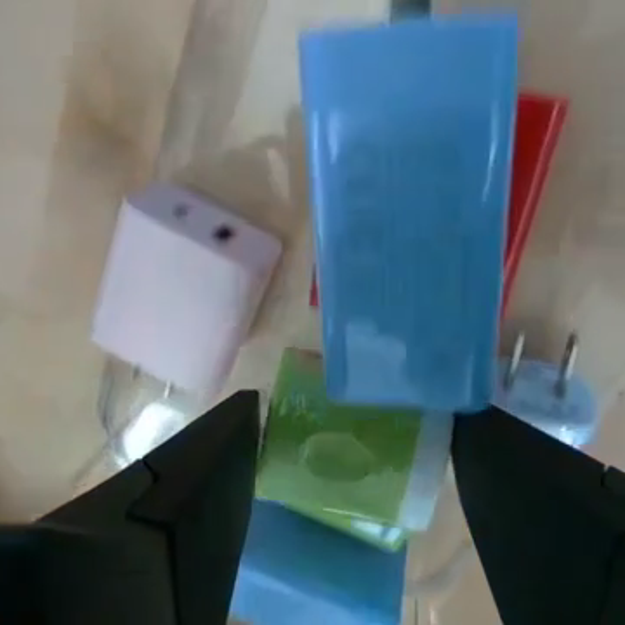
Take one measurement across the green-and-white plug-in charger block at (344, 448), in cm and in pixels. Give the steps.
Real size ≈ 3.3 cm
Edges: (270, 418), (439, 488)
Apparent size = √((439 - 270)² + (488 - 418)²) = 183 px
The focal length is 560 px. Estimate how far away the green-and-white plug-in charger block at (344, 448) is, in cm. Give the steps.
Depth = focal length × real size / apparent size = 560 × 3.3 / 183 = 10.1 cm
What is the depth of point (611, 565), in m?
0.059
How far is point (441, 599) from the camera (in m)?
0.213
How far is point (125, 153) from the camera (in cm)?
16.6
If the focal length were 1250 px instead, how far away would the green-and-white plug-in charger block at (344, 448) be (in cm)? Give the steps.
Depth = focal length × real size / apparent size = 1250 × 3.3 / 183 = 22.5 cm
